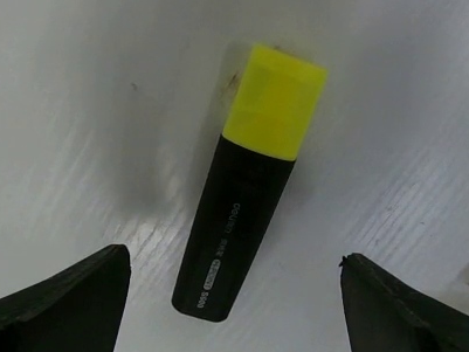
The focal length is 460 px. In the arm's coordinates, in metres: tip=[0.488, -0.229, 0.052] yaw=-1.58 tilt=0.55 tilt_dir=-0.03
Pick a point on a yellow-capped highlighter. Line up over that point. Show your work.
Yellow-capped highlighter: at (281, 87)
Spot straight below the gripper: (234, 237)
Error right in the image ≈ 0.016 m
Error up in the image ≈ 0.053 m
Image right, in the arm's axes = (cos(yaw), sin(yaw)) = (cos(-1.58), sin(-1.58)) = (-0.009, -1.000)
Image up, in the arm's axes = (-sin(yaw), cos(yaw)) = (1.000, -0.009)
Move = error right * image right + error up * image up = 0.016 * (-0.009, -1.000) + 0.053 * (1.000, -0.009) = (0.053, -0.016) m
Target = tip + move = (0.488, -0.229) + (0.053, -0.016) = (0.541, -0.245) m
Distance to move = sqrt(0.053^2 + (-0.016)^2) = 0.055 m
Already lined up (within 0.02 m)? 0.055 >= 0.02, so no
